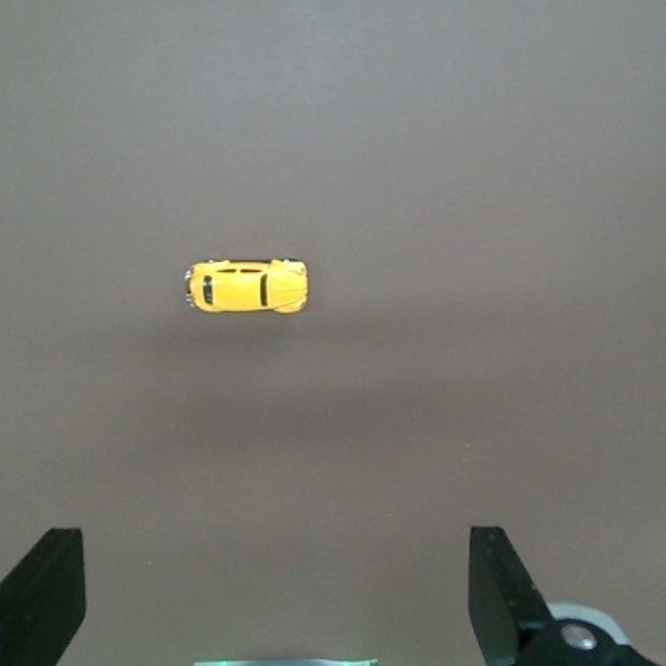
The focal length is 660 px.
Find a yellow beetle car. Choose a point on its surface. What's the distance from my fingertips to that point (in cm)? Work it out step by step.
Where the fingertips would meet: pixel (278, 537), depth ≈ 16.4 cm
Yellow beetle car: pixel (222, 286), depth ≈ 57.8 cm
Ahead = object depth - fingertip depth = 57.8 - 16.4 = 41.4 cm
Right of the fingertips ≈ -7.5 cm
Down from the fingertips ≈ -6.5 cm
Total distance = √(ahead² + right² + down²) = √(41.4² + (-7.5)² + (-6.5)²) = 42.6 cm
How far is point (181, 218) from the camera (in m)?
0.599
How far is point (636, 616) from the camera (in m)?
0.684
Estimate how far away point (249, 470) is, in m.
0.649
